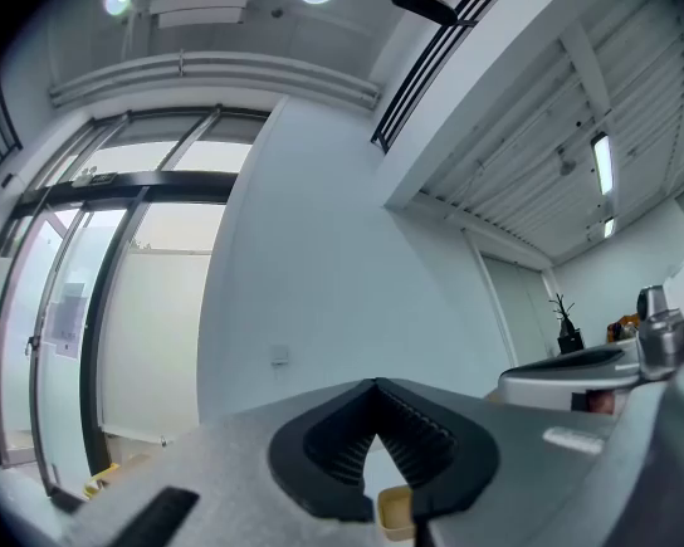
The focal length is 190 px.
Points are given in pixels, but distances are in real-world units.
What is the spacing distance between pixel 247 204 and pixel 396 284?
105.5 centimetres

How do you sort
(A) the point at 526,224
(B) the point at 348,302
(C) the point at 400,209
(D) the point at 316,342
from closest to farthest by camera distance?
1. (D) the point at 316,342
2. (B) the point at 348,302
3. (C) the point at 400,209
4. (A) the point at 526,224

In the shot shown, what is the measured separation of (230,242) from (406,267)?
43.24 inches

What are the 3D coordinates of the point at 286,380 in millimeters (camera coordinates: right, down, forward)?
(-257, 466, 756)

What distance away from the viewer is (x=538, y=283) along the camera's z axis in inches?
104.07

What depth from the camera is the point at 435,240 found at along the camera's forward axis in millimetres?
1540

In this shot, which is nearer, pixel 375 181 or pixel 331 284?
pixel 331 284

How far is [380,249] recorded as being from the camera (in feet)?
4.144

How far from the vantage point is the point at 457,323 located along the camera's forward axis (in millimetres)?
1208

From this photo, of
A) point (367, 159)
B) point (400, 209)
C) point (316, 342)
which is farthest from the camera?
point (367, 159)

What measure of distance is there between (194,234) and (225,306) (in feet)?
2.476

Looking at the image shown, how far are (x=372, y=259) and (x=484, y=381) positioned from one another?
1.247 meters

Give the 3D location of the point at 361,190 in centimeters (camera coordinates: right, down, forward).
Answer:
(14.8, -67.6, 148.0)

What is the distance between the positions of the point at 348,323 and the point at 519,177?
220.5cm

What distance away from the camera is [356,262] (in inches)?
45.37

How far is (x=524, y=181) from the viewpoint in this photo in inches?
54.27

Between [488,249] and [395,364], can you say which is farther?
[488,249]

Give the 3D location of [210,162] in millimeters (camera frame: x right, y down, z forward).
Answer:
(-1246, -1045, 1506)

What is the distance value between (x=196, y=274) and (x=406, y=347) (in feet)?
4.455

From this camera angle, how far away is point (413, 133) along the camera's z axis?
1.151 meters

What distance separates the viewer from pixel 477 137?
1119mm

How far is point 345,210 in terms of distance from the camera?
1.315 m

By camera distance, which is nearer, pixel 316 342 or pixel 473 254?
pixel 316 342
